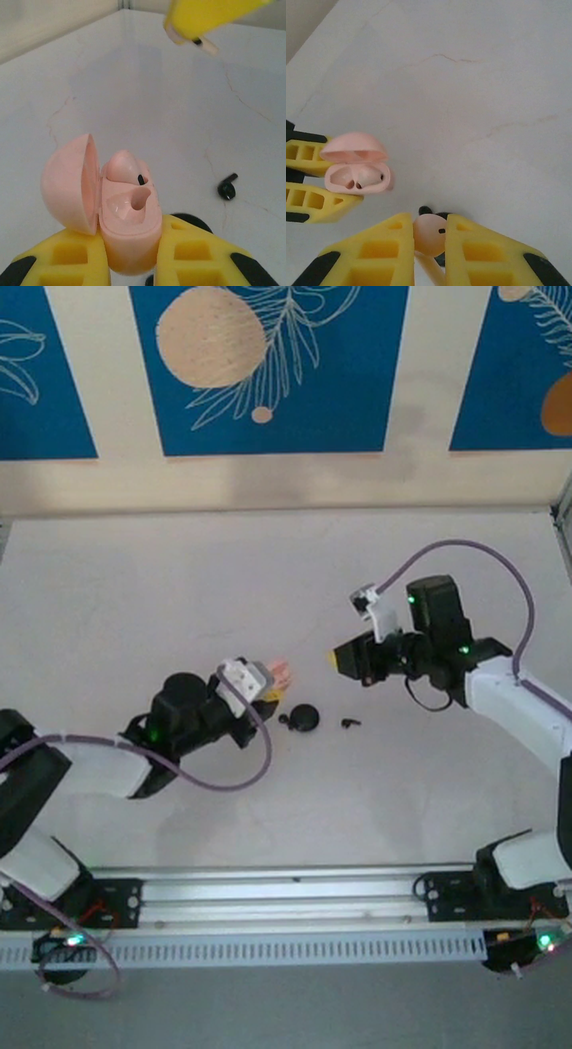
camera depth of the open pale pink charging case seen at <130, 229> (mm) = 68
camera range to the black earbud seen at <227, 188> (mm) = 216
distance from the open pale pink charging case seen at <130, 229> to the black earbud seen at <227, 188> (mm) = 169
